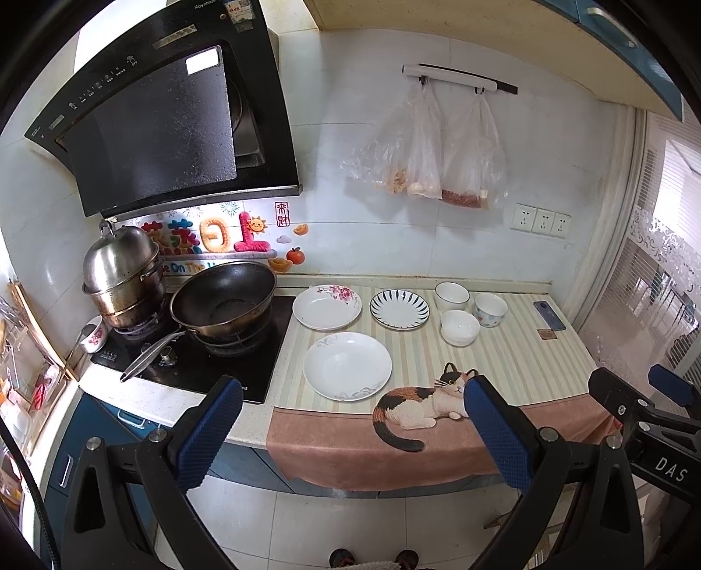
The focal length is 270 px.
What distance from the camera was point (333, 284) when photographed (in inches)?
35.97

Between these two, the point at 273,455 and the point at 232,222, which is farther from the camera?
the point at 232,222

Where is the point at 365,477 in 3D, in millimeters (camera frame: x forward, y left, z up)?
(530, -33, -425)

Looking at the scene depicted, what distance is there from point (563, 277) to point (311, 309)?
3.265 ft

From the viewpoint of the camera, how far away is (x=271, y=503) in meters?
0.917

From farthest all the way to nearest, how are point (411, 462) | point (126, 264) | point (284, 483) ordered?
point (284, 483) > point (126, 264) > point (411, 462)

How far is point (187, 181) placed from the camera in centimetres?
48.8

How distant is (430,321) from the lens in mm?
780

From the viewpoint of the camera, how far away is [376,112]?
22.85 inches

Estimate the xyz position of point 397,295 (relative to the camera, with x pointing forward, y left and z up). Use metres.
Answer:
(0.868, -0.149, 0.006)

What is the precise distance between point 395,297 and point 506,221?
1.485 feet

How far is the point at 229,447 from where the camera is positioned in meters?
0.540

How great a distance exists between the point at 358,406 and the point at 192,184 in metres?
0.626

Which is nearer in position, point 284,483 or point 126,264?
point 126,264

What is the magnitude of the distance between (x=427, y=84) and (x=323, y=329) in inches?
28.62

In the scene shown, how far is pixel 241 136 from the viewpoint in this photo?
0.543 metres

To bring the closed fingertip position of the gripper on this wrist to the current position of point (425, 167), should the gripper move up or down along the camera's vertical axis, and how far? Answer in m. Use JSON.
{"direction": "up", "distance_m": 0.352}

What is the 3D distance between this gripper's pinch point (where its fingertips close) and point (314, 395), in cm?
49.6

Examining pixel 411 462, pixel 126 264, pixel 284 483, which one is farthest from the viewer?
pixel 284 483

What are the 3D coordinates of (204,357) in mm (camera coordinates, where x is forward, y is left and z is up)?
(652, 407, -166)

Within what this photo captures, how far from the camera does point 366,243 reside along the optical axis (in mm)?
835

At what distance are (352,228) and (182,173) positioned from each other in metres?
0.514

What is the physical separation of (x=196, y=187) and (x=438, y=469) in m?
0.981

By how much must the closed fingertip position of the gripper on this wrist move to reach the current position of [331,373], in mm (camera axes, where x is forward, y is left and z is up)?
(502, 47, -150)

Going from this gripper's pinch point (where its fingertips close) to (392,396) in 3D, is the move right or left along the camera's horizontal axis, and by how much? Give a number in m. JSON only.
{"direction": "right", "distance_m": 0.093}

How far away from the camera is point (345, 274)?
0.912m

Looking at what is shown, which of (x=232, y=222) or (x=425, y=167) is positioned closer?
(x=425, y=167)
